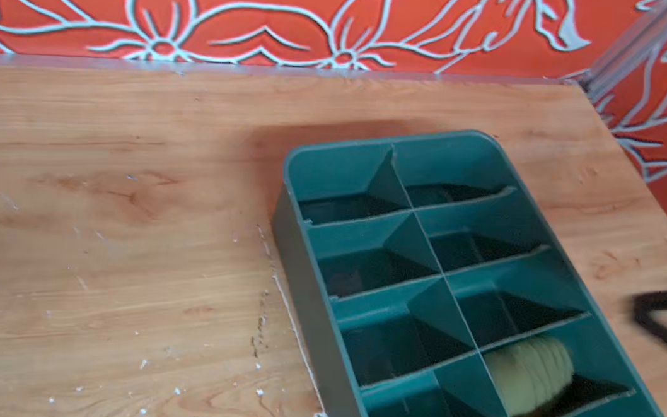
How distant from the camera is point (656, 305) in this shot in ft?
0.878

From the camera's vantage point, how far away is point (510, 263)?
41.9 centimetres

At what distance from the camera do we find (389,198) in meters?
0.418

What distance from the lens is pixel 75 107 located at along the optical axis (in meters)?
0.394

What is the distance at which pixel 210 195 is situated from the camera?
15.80 inches

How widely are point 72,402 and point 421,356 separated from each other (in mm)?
289

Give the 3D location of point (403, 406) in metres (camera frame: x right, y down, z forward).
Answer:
(0.057, 0.157, 0.371)

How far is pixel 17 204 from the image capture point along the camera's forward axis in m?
0.330

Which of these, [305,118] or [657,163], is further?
[657,163]

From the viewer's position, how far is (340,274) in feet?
1.328

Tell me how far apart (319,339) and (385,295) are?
0.075m

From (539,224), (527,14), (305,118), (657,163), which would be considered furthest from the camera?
(657,163)

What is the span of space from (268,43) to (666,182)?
24.44 inches

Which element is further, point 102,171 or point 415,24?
point 415,24

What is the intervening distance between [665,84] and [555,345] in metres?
0.512

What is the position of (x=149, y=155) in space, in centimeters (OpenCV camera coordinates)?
(-18.2, -4.9, 39.8)

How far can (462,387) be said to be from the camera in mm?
363

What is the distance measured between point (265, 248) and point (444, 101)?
1.108 feet

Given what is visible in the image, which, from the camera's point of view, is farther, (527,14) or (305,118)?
(527,14)

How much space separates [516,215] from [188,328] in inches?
12.70

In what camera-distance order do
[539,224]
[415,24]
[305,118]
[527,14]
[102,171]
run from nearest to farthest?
[102,171]
[539,224]
[305,118]
[415,24]
[527,14]

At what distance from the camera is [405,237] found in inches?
15.86

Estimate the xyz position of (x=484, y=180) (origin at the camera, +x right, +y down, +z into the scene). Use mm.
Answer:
(152, -28, 463)
